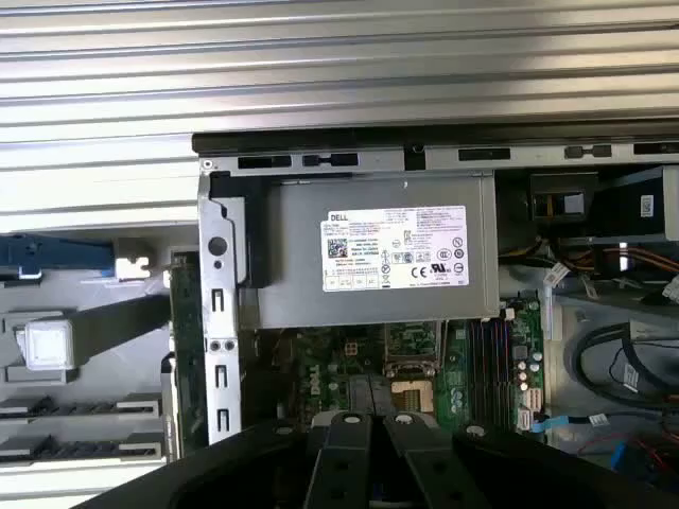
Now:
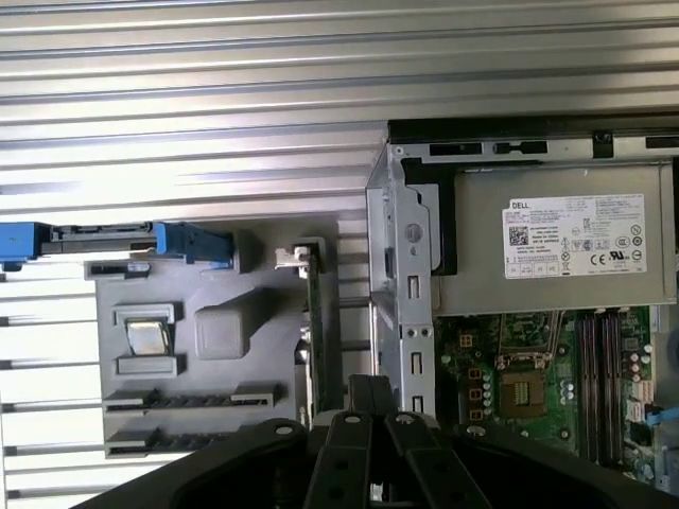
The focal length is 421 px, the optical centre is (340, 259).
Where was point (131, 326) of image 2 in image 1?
[19, 333]
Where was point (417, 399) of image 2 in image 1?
[223, 412]
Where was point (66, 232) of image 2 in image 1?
out of view
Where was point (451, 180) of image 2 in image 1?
[263, 193]
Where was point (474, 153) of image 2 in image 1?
[284, 165]
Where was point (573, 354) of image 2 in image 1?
[464, 362]
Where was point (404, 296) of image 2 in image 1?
[209, 309]
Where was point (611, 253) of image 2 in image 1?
[432, 266]
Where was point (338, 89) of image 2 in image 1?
[231, 97]
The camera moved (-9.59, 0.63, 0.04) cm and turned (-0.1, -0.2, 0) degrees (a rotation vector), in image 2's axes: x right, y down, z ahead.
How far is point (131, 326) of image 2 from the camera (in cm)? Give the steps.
In image 1: (19, 333)
Lens distortion: small
Corrected for the turn = (19, 333) rotated by (0.1, 0.2, 0) degrees = (21, 332)
Disparity in x = 21 - 131 = -110 px
Pixels from centre = 21 - 340 = -319 px
Depth = (focal length * move right - pixels from centre * move ahead) / disparity = (421 * (-9.59) - (-319) * 0.04) / (-110) = (-4037.39 - (-12.76)) / (-110) = -4024.63 / (-110) = 36.6 cm
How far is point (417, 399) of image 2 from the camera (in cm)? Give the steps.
In image 1: (223, 412)
Lens distortion: small
Corrected for the turn = (223, 412) rotated by (0.1, 0.2, 0) degrees = (225, 411)
Disparity in x = 225 - 417 = -192 px
Pixels from centre = 225 - 340 = -115 px
Depth = (focal length * move right - pixels from centre * move ahead) / disparity = (421 * (-9.59) - (-115) * 0.04) / (-192) = (-4037.39 - (-4.6)) / (-192) = -4032.79 / (-192) = 21.0 cm
